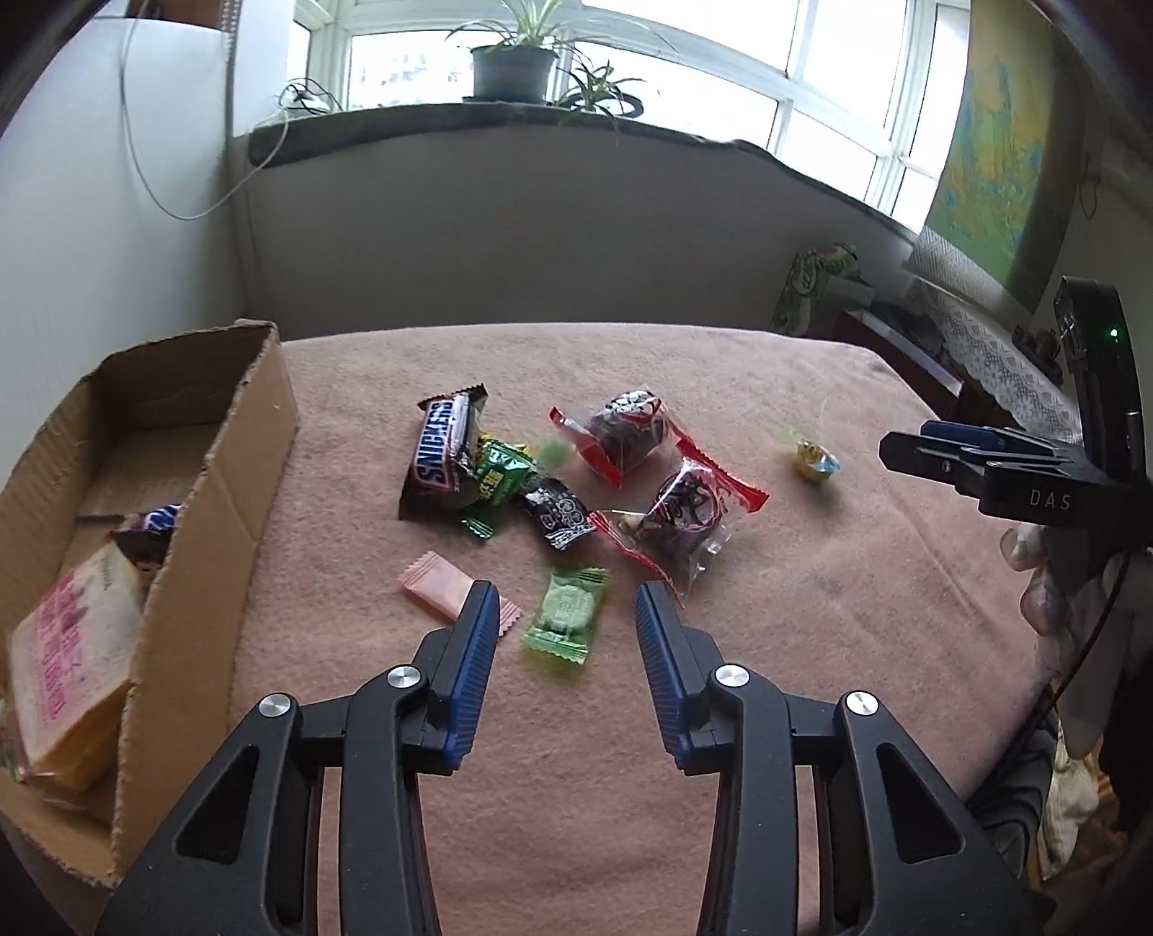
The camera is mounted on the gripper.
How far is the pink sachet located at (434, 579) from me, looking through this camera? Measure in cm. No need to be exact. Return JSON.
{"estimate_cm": 17}
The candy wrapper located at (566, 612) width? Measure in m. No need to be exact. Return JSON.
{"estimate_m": 0.02}
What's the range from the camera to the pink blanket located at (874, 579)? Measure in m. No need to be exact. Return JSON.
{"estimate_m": 0.20}
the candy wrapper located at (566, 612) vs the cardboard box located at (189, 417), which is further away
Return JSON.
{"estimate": "cardboard box"}
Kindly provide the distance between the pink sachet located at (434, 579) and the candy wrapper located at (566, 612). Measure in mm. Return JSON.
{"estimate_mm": 55}
